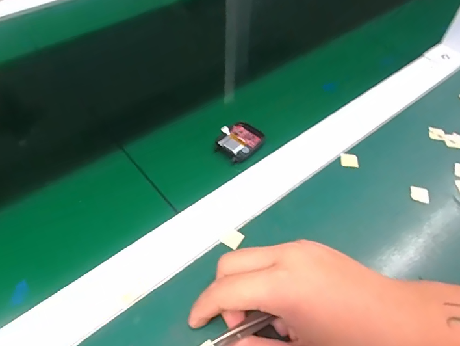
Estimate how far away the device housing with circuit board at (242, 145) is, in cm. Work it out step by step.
Opposite edges: (220, 129), (255, 151)
Actual size ~ 4.2 cm
Apparent size = sqrt((255 - 220)**2 + (151 - 129)**2) = 41 px
Focal length ~ 360 px
Distance = focal length * actual size / apparent size = 360 * 4.2 / 41 = 36.9 cm
